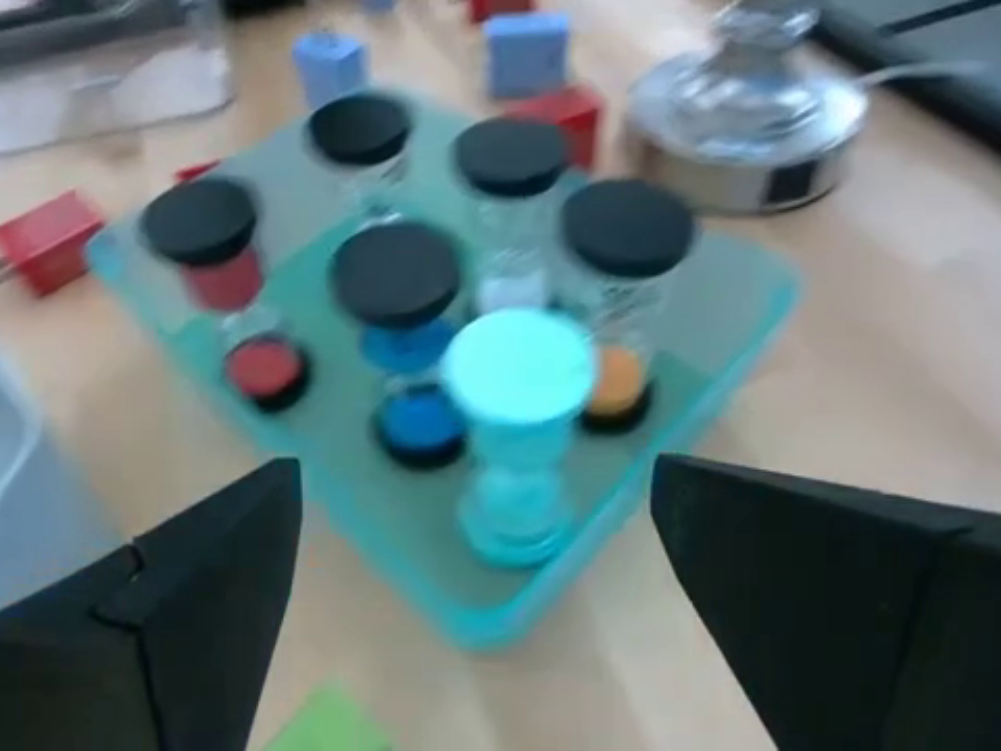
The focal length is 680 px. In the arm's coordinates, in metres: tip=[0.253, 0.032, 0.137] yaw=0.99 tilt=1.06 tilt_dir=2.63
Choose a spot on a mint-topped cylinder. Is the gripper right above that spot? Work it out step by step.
Mint-topped cylinder: pixel (514, 426)
Spot straight below the gripper: (509, 725)
Error right in the picture ≈ 0.008 m
Error up in the picture ≈ 0.054 m
Picture right, in the arm's axes = (cos(yaw), sin(yaw)) = (cos(0.99), sin(0.99)) = (0.549, 0.836)
Picture up, in the arm's axes = (-sin(yaw), cos(yaw)) = (-0.836, 0.549)
Move = error right × picture right + error up × picture up = 0.008 × (0.549, 0.836) + 0.054 × (-0.836, 0.549) = (-0.041, 0.036) m
New position = tip + move = (0.253, 0.032) + (-0.041, 0.036) = (0.212, 0.068) m
Distance to move = √((-0.041)² + 0.036²) = 0.055 m
Lined up (within 0.02 m)? 0.055 ≥ 0.02, so no
